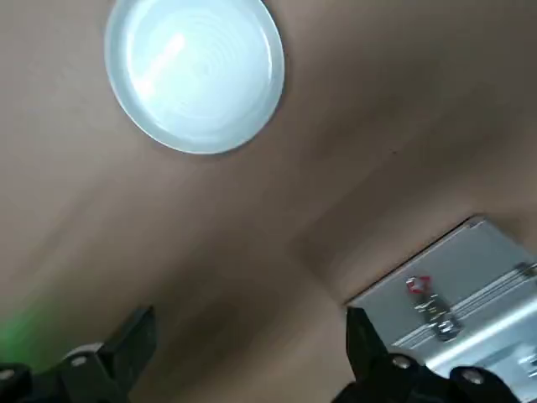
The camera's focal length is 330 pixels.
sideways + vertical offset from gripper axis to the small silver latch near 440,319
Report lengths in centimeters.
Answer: 20.9 cm to the right and 11.4 cm down
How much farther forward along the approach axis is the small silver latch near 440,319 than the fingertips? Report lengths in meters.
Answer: 0.222 m
